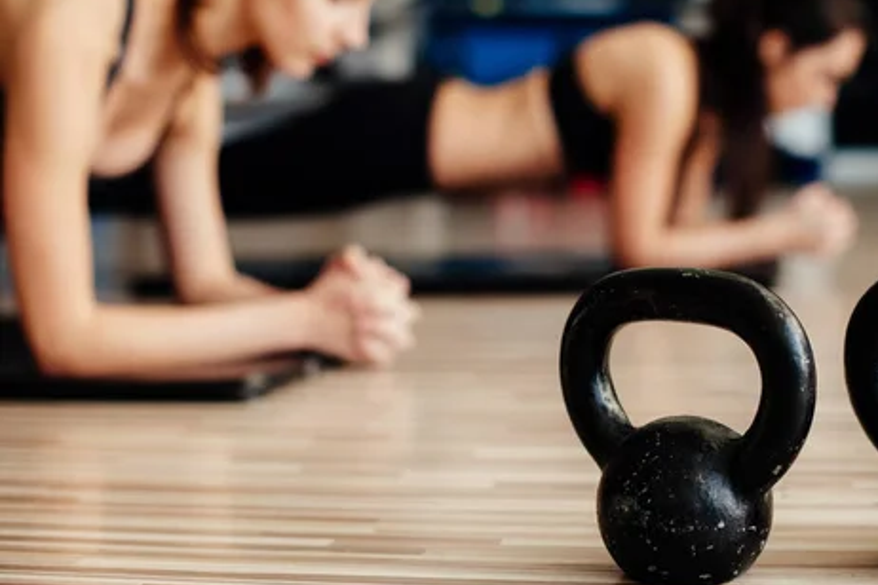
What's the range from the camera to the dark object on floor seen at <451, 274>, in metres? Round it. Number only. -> 3.56
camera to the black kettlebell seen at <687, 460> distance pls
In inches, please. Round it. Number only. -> 68
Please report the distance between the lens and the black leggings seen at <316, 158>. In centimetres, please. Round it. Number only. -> 353
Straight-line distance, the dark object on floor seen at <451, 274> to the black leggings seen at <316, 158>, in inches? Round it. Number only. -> 11
